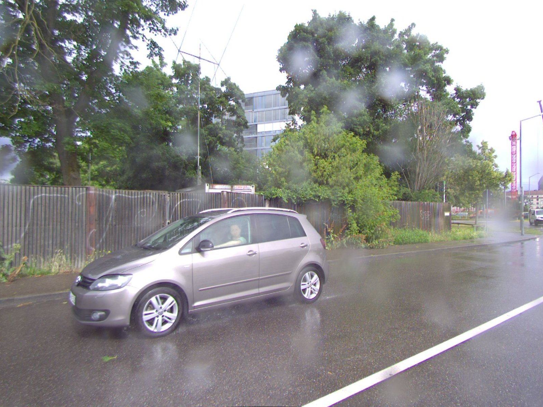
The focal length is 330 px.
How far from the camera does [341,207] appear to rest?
47.8 ft

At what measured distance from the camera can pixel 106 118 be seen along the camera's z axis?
1466 centimetres

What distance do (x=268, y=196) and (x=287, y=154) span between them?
20.3ft

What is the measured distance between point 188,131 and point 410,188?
56.1 ft

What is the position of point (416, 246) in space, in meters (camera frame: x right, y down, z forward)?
(5.86, 1.69, 13.65)

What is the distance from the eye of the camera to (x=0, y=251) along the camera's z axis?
292 inches

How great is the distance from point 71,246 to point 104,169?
135 feet

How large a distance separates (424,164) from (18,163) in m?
22.3

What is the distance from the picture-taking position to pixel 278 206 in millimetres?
12279

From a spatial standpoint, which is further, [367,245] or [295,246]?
[367,245]

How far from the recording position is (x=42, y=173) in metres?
19.5

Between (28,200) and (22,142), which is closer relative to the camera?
(28,200)

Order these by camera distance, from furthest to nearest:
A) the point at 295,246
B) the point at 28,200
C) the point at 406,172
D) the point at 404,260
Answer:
the point at 406,172 → the point at 404,260 → the point at 28,200 → the point at 295,246

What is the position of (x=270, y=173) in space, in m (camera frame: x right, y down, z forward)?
(-0.03, -1.44, 16.80)

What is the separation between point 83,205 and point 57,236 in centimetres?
94

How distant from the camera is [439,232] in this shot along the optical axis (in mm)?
18581

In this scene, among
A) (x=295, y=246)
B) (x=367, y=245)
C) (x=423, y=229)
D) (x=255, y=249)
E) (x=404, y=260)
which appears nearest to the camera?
(x=255, y=249)

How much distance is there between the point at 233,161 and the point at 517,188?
79.3 ft

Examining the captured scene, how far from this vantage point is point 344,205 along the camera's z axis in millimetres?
14423

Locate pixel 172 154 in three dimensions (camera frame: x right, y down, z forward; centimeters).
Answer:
(-787, -374, 2644)

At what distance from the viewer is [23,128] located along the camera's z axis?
13390 mm

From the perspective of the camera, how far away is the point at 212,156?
29455 millimetres
